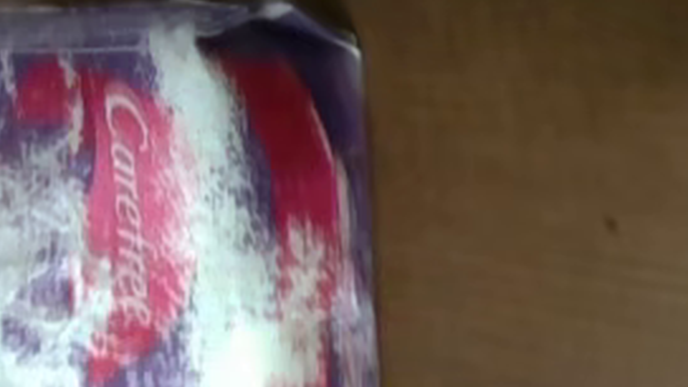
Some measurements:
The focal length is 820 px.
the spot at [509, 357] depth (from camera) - 18.3 cm
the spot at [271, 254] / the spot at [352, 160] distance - 3.7 cm
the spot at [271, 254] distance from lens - 15.4 cm
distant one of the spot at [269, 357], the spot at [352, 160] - the spot at [352, 160]
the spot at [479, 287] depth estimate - 18.4 cm
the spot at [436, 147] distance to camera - 18.3 cm
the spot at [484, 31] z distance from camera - 17.3 cm
